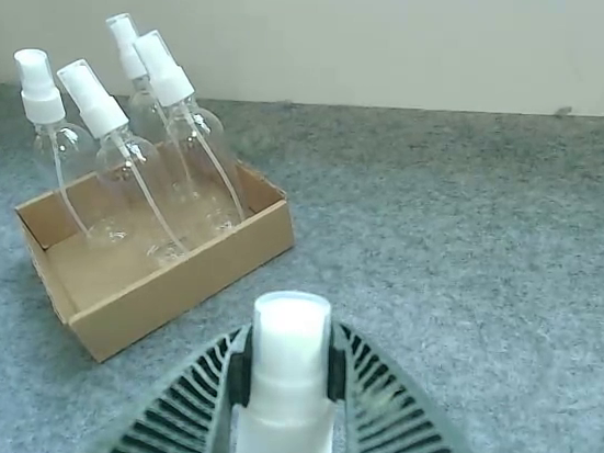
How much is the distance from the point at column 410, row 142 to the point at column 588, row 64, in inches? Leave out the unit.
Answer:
5.9
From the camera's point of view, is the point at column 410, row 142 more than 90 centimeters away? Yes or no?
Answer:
no
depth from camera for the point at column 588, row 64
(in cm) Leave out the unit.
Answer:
39.5
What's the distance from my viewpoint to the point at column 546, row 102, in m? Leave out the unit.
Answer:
0.426
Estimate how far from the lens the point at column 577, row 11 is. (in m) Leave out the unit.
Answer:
0.375
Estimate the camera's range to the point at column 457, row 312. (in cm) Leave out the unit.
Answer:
28.9
